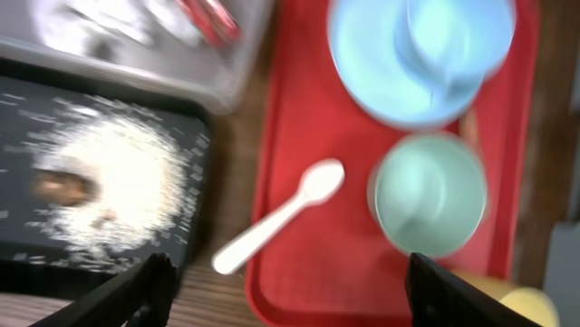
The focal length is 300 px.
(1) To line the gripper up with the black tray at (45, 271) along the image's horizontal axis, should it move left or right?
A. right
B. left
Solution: B
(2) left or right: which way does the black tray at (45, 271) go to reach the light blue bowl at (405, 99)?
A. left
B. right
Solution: B
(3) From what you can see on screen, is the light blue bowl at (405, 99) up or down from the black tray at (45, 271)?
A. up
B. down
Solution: A
